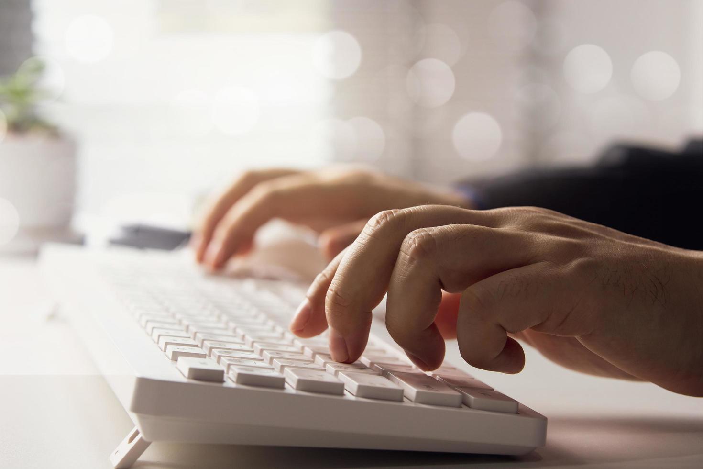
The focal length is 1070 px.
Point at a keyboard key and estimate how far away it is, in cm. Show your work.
Location: (425, 389)
Edge pixels: (388, 375), (460, 402)
Apparent size = √((460 − 388)² + (402 − 375)²) = 77 px
Actual size ≈ 2.2 cm
Distance = focal length × actual size / apparent size = 1070 × 2.2 / 77 = 30.6 cm
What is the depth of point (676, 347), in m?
0.325
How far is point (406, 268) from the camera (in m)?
0.319
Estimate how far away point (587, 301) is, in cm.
31.7
